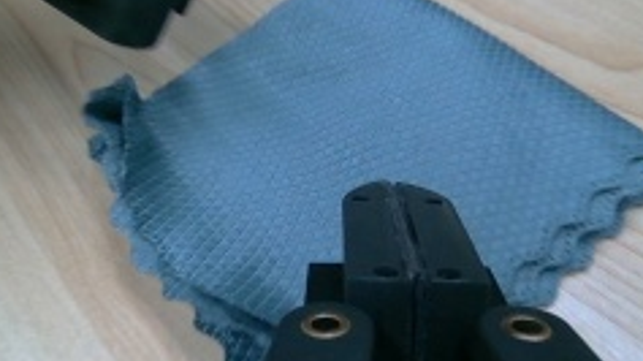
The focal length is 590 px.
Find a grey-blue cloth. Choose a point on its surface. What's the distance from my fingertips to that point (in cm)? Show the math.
Where the fingertips would meet: at (390, 248), depth ≈ 11.2 cm
Grey-blue cloth: at (362, 90), depth ≈ 18.2 cm
Forward = object depth − fingertip depth = 18.2 − 11.2 = 7.0 cm
Right of the fingertips ≈ -0.3 cm
Down from the fingertips ≈ -4.4 cm
Distance = √(forward² + right² + down²) = √(7.0² + (-0.3)² + (-4.4)²) = 8.3 cm
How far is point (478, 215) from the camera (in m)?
0.152
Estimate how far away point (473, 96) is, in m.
0.176
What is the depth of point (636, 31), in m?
0.192
